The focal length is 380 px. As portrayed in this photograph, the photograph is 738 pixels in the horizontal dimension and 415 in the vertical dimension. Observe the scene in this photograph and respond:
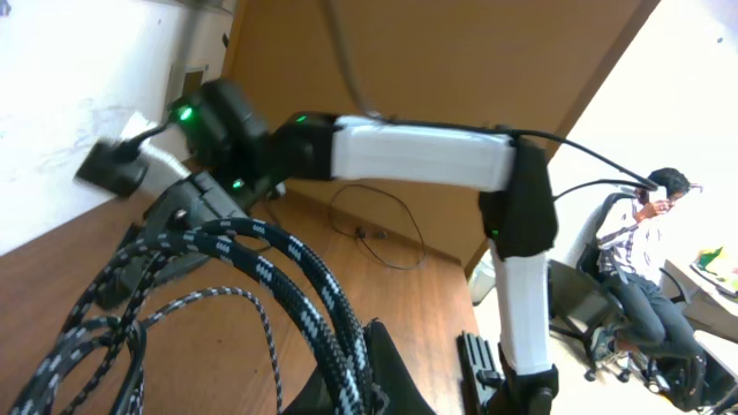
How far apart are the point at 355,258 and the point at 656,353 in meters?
2.34

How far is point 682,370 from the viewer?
224.2 cm

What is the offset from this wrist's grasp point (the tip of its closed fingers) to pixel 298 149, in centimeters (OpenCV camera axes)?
(-6.8, -9.1, 26.7)

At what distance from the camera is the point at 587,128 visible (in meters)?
2.28

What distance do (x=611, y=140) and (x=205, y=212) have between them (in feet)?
8.56

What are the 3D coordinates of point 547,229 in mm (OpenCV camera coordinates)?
(191, 24, 403)

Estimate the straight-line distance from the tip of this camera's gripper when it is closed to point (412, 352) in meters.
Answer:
0.63

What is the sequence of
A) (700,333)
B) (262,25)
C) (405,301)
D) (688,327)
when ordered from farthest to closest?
1. (700,333)
2. (688,327)
3. (262,25)
4. (405,301)

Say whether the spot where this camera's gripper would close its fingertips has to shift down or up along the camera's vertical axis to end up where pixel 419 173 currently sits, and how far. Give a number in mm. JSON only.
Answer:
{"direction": "up", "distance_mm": 69}

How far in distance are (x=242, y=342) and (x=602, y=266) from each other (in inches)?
104.35

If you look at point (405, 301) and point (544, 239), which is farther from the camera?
point (405, 301)

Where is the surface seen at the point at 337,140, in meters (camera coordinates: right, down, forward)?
(-0.032, -0.066, 0.365)

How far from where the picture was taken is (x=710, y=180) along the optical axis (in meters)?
2.34

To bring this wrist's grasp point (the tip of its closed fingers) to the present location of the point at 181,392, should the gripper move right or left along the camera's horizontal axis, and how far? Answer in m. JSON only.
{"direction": "left", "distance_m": 0.228}

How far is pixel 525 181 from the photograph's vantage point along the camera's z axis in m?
0.38

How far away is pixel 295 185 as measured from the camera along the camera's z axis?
1.05 meters

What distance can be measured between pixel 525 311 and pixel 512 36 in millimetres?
652

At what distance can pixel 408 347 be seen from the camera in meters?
0.69

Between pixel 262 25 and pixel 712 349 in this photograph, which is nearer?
pixel 262 25

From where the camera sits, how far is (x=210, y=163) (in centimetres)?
37.6

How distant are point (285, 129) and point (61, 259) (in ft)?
1.45

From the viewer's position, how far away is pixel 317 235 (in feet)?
2.94

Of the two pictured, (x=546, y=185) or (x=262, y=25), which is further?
(x=262, y=25)

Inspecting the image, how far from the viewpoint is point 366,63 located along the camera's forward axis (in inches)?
35.31

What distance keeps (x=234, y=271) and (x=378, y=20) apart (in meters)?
0.63

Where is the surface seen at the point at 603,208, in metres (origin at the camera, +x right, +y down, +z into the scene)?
(1.549, 0.000, 2.461)

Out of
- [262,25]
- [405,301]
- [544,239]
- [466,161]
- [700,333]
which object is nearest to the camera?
[466,161]
